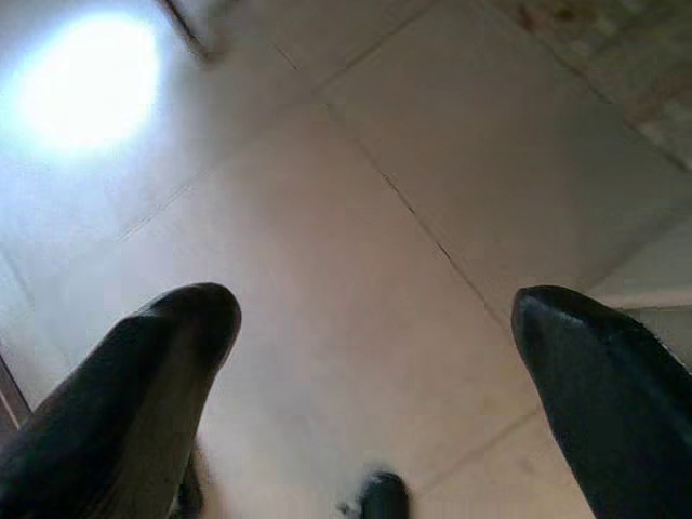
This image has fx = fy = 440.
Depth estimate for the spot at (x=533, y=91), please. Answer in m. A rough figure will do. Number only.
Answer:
0.78
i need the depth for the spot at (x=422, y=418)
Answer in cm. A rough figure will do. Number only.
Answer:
61
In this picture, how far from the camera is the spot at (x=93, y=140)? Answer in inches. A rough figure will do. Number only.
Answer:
31
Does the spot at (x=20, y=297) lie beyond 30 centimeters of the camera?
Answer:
yes
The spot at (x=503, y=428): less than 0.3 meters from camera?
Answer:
no
